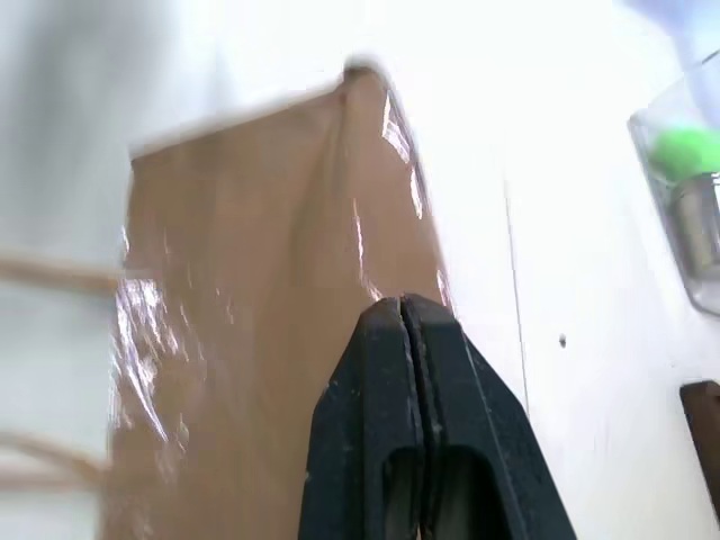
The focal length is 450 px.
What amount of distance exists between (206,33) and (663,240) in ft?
1.404

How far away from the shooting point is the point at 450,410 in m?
0.061

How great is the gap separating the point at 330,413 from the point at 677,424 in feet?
1.183

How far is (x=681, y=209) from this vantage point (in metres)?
0.408

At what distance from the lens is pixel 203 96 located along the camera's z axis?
9.30 inches

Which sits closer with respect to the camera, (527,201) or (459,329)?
(459,329)

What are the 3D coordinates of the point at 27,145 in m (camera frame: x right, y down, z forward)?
(-0.141, -0.054, 0.189)

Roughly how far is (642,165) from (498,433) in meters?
0.497

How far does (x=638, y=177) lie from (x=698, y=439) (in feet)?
0.843

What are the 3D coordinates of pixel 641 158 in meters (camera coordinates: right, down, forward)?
(0.297, -0.117, 0.455)

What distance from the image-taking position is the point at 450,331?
7.4cm

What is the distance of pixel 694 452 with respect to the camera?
315 millimetres

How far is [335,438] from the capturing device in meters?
0.061

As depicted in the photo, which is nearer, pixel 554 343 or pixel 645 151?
pixel 554 343

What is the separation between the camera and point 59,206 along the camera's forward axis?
18.1cm

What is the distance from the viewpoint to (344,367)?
7.2 cm

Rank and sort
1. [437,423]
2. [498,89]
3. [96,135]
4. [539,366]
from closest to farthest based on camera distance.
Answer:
[437,423]
[96,135]
[539,366]
[498,89]

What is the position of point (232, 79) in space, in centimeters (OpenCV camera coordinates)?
(-7.0, -11.0, 25.2)

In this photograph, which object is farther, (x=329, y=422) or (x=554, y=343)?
(x=554, y=343)

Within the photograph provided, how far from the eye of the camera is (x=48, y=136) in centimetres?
19.3

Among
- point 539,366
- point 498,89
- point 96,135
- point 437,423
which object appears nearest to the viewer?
point 437,423

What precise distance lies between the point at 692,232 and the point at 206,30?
0.435 metres
